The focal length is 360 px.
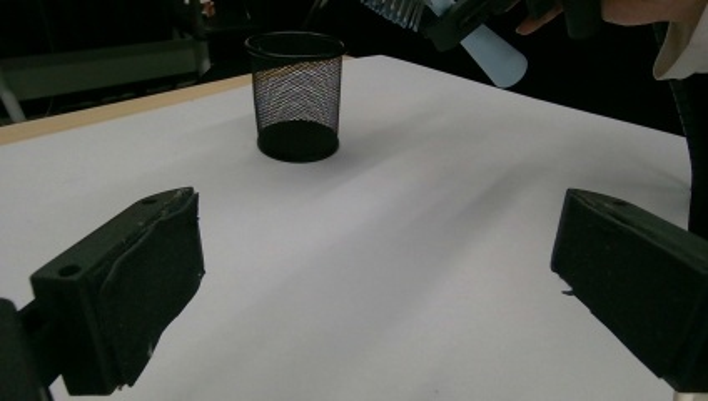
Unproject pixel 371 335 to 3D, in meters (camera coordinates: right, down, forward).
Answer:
(0.010, 0.075, 0.202)

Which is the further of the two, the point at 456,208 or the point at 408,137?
the point at 408,137

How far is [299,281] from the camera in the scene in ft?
0.749

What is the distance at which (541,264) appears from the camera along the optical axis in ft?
0.848

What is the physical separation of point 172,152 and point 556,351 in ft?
1.124

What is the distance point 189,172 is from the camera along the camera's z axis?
316 mm

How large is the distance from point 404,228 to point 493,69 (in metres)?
0.148

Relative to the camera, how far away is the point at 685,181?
1.248ft

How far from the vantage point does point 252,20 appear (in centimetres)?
192.5

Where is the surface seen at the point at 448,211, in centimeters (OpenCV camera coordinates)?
(7.9, 0.9, 30.2)

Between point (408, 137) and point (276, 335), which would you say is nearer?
point (276, 335)

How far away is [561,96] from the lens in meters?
0.839

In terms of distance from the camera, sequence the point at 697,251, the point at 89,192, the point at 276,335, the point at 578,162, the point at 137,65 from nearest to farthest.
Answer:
the point at 697,251
the point at 276,335
the point at 89,192
the point at 578,162
the point at 137,65

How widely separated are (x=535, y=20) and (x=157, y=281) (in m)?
0.316

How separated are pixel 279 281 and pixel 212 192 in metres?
0.113

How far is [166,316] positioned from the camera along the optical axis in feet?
0.242

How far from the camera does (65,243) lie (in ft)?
0.779
